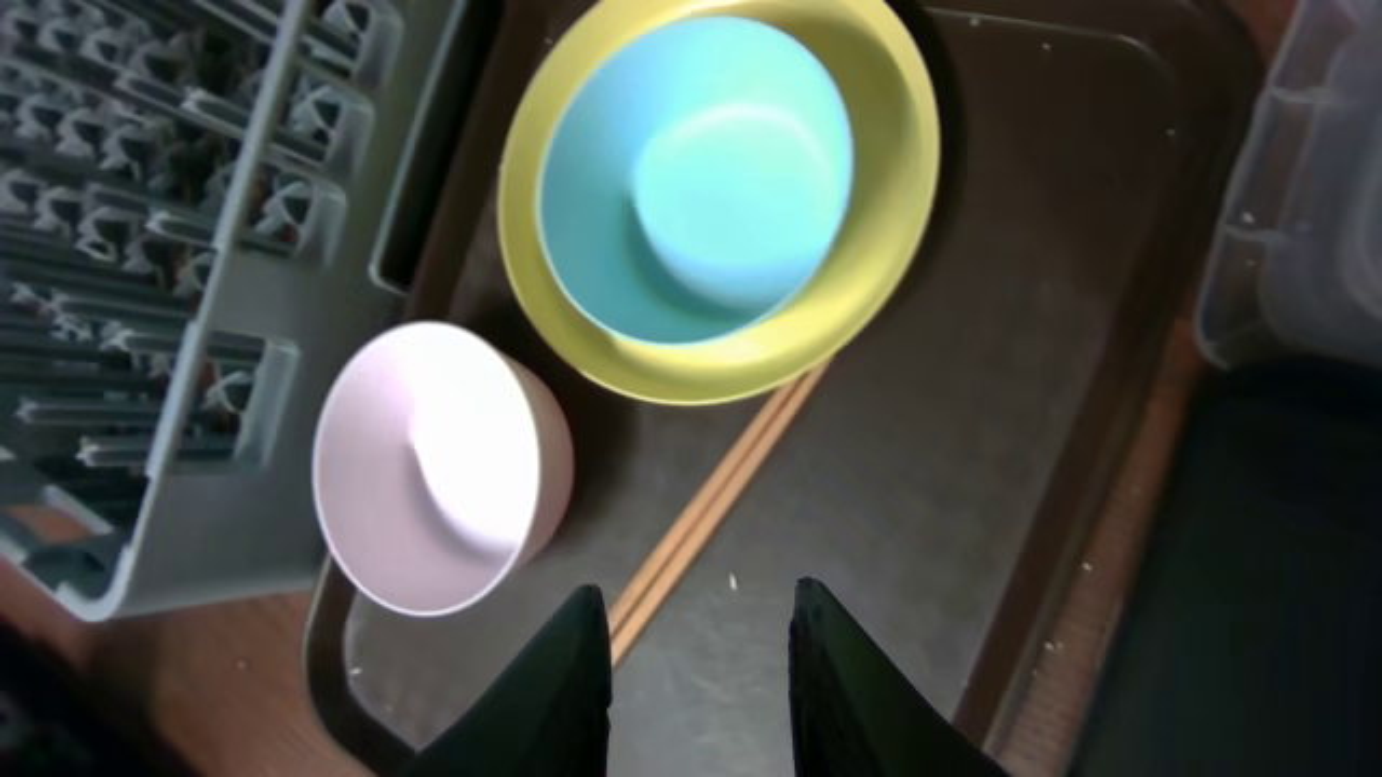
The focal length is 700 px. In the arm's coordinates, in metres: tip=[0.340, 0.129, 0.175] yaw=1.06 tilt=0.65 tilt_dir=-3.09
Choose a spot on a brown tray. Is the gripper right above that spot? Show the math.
Brown tray: pixel (923, 497)
Where the gripper would land: (865, 528)
Offset right in the picture ≈ 0.021 m
Offset up in the picture ≈ 0.012 m
Picture right, in the arm's axes = (cos(yaw), sin(yaw)) = (cos(1.06), sin(1.06)) = (0.489, 0.872)
Picture up, in the arm's axes = (-sin(yaw), cos(yaw)) = (-0.872, 0.489)
Move = offset right × picture right + offset up × picture up = 0.021 × (0.489, 0.872) + 0.012 × (-0.872, 0.489) = (0.000, 0.024) m
New position = tip + move = (0.340, 0.129) + (0.000, 0.024) = (0.340, 0.153) m
Length of the move = √(0.000² + 0.024²) = 0.024 m
Lined up (within 0.02 m)? 0.024 ≥ 0.02, so no
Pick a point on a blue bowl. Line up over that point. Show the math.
Blue bowl: pixel (698, 171)
Where the gripper would land: (865, 528)
Offset right in the picture ≈ -0.066 m
Offset up in the picture ≈ 0.146 m
Picture right, in the arm's axes = (cos(yaw), sin(yaw)) = (cos(1.06), sin(1.06)) = (0.489, 0.872)
Picture up, in the arm's axes = (-sin(yaw), cos(yaw)) = (-0.872, 0.489)
Move = offset right × picture right + offset up × picture up = -0.066 × (0.489, 0.872) + 0.146 × (-0.872, 0.489) = (-0.160, 0.014) m
New position = tip + move = (0.340, 0.129) + (-0.160, 0.014) = (0.180, 0.143) m
Length of the move = √((-0.160)² + 0.014²) = 0.161 m
Lined up already (within 0.02 m)? 0.161 ≥ 0.02, so no
